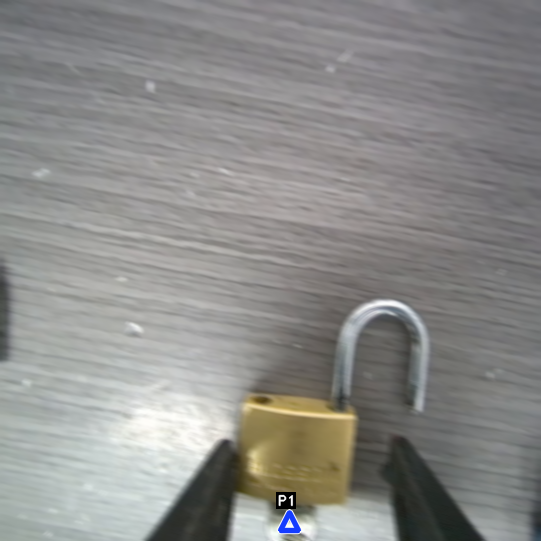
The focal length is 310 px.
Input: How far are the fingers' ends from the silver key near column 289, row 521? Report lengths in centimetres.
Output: 2.3
